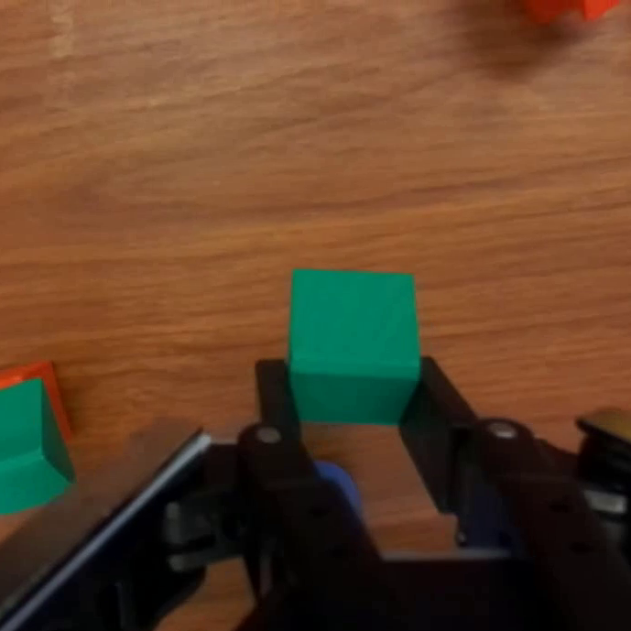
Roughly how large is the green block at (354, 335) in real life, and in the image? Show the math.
Real size ≈ 4.2 cm
Edges: (352, 422), (357, 272)
Size in the image = √((357 - 352)² + (422 - 272)²) = 150 px
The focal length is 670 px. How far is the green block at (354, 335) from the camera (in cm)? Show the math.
Distance from the camera = focal length · real size / size in the image = 670 · 4.2 / 150 = 18.8 cm
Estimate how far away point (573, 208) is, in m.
0.233
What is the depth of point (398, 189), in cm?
23.7
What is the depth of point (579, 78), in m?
0.226
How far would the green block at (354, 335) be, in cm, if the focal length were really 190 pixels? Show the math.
Distance from the camera = focal length · real size / size in the image = 190 · 4.2 / 150 = 5.3 cm
